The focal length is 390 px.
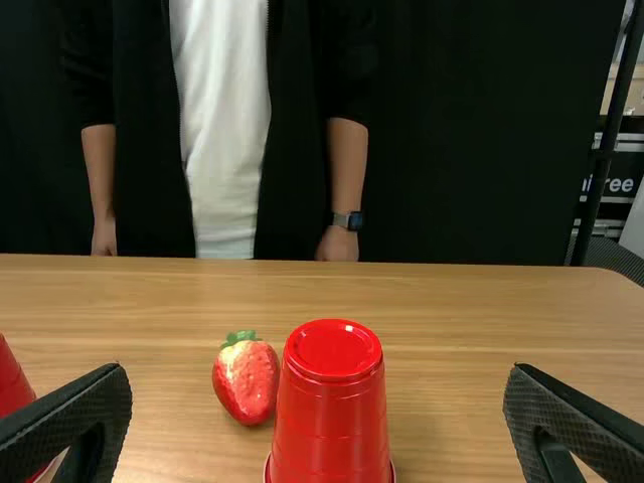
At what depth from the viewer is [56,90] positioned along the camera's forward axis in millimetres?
761

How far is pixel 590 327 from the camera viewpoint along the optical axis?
46.7 centimetres

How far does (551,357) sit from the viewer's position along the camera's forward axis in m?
0.41

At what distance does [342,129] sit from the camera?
0.66m

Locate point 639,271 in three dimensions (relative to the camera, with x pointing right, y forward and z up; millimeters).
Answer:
(885, 1055, -77)

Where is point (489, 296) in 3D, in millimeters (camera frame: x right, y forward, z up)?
(240, 537, -73)

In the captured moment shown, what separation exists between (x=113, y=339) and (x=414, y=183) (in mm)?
655

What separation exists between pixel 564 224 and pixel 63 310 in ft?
3.35

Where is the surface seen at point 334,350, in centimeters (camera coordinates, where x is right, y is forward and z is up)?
(1.1, 22.5, -6.2)

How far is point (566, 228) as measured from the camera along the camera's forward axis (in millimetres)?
933

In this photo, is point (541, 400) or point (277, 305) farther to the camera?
point (277, 305)

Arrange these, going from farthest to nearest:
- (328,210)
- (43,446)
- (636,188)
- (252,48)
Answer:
(636,188) → (328,210) → (252,48) → (43,446)

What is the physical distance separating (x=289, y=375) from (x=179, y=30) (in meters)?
0.56

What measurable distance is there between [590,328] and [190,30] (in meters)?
0.67

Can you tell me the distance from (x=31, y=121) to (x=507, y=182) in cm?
100.9

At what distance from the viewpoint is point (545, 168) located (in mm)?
860

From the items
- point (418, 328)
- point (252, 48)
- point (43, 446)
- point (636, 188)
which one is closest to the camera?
point (43, 446)

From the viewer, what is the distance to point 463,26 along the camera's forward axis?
2.437ft

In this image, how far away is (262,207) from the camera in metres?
0.66

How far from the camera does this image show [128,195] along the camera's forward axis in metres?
0.67

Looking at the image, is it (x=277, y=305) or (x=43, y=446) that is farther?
(x=277, y=305)

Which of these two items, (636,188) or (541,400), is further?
(636,188)

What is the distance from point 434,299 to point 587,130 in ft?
2.01
